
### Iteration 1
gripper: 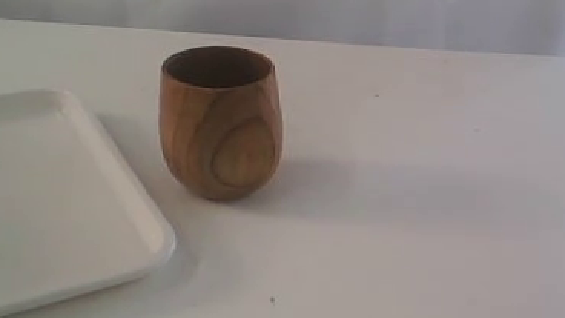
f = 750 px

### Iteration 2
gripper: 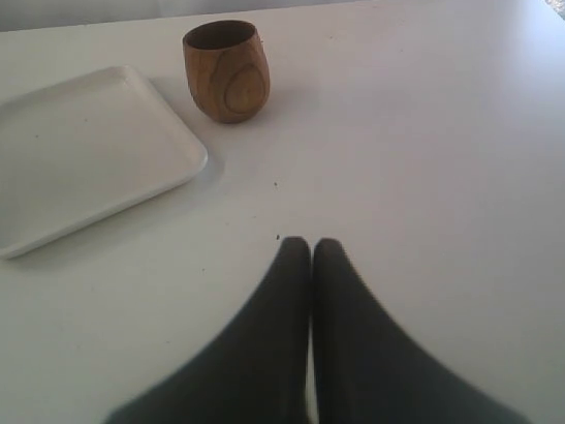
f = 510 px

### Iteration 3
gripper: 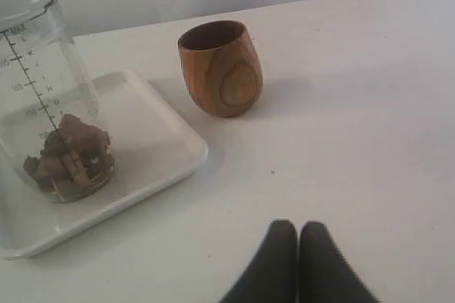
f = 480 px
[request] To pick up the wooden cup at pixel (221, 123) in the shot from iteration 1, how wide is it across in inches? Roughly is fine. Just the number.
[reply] 3
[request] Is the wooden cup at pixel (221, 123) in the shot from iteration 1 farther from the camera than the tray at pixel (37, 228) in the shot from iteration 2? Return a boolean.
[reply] true
